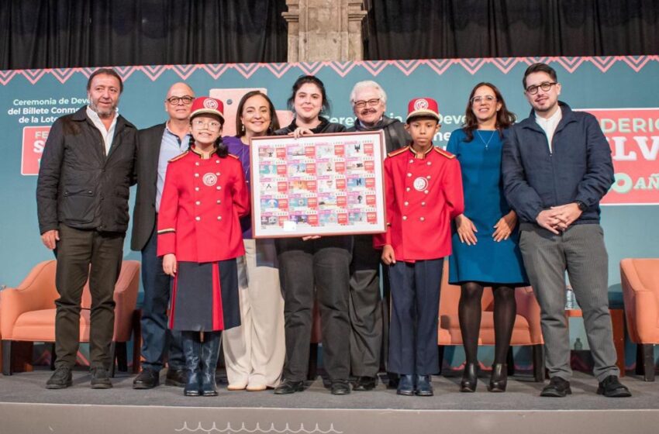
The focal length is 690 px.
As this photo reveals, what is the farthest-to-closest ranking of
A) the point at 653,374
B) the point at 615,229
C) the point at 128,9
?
the point at 128,9 → the point at 615,229 → the point at 653,374

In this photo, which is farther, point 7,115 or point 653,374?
point 7,115

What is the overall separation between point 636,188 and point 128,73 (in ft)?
13.6

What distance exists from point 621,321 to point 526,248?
152 cm

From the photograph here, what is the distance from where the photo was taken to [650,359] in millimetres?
4406

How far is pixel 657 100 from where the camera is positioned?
537 centimetres

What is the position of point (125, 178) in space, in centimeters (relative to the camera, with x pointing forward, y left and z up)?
(405, 119, 22)

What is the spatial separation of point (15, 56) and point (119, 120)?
172 inches

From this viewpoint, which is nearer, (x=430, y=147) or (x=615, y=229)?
(x=430, y=147)

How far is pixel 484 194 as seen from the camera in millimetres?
3838

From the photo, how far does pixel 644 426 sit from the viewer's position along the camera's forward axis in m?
2.97

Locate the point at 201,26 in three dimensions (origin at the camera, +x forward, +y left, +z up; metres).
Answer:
(7.60, 1.40, 2.09)

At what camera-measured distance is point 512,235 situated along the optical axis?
382 cm

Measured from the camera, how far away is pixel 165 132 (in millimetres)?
4199

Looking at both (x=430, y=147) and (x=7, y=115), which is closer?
(x=430, y=147)

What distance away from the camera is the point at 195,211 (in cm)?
363

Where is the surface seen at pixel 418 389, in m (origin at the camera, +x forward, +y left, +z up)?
(3.63, -0.46, -0.90)

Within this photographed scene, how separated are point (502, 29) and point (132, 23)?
4024 mm

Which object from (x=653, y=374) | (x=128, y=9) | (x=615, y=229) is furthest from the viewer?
(x=128, y=9)

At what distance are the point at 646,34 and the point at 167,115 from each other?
4.86 meters

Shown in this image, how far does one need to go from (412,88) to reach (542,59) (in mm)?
1029

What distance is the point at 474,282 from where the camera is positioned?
3752mm

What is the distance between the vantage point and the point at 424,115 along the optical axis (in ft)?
11.9
